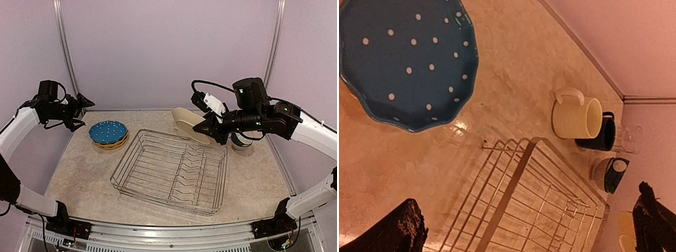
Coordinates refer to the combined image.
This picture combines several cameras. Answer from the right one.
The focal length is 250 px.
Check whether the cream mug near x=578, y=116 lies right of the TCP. yep
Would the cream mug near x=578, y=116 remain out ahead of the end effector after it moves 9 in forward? yep
